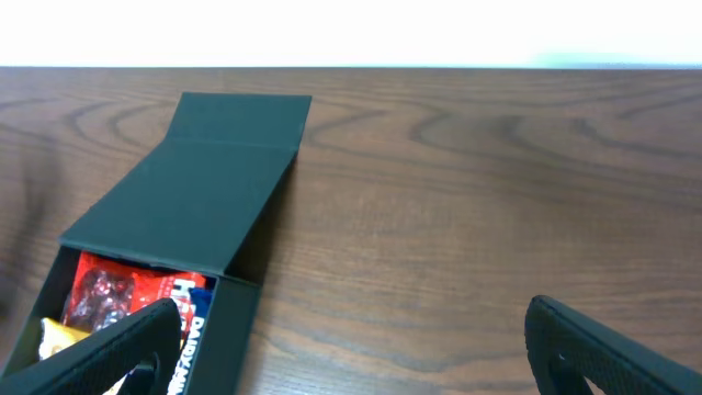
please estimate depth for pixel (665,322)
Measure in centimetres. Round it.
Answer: 29 centimetres
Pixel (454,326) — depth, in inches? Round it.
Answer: 13 inches
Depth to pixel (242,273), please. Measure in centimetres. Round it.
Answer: 39 centimetres
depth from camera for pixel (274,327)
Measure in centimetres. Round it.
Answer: 37 centimetres
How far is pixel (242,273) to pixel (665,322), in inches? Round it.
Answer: 16 inches
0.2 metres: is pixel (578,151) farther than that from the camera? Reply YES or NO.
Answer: YES
